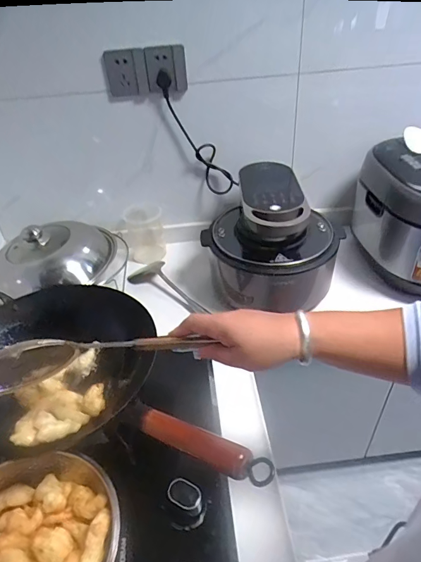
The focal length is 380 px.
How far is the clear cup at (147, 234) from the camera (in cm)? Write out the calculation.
Edges: (140, 205), (148, 264)
Real size ≈ 16.5 cm
Apparent size = √((148 - 140)² + (264 - 205)²) = 60 px
Depth = focal length × real size / apparent size = 380 × 16.5 / 60 = 104.5 cm
